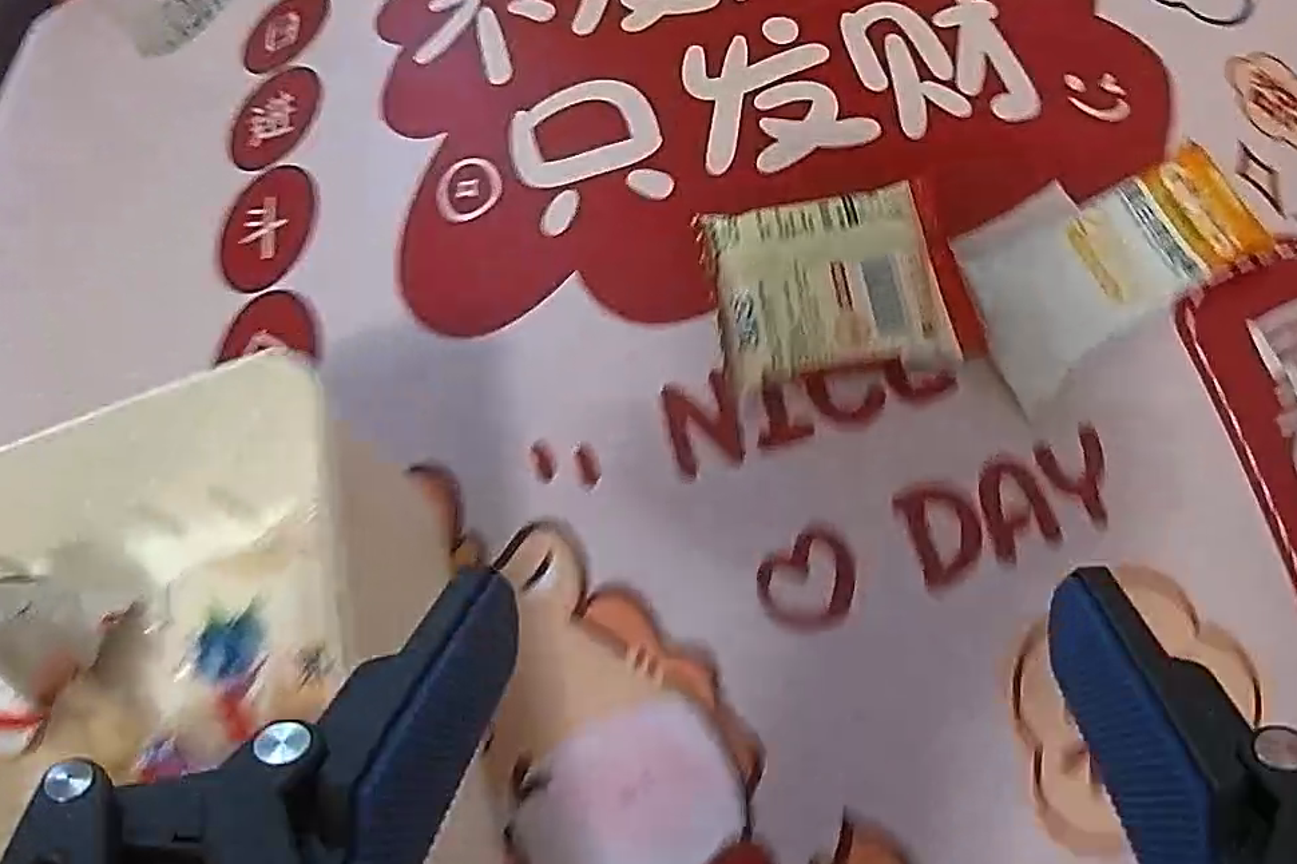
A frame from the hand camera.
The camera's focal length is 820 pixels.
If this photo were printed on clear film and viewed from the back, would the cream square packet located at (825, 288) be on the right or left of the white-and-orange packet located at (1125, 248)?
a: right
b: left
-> a: right
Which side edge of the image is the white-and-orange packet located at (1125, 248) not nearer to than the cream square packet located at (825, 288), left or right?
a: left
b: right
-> a: left
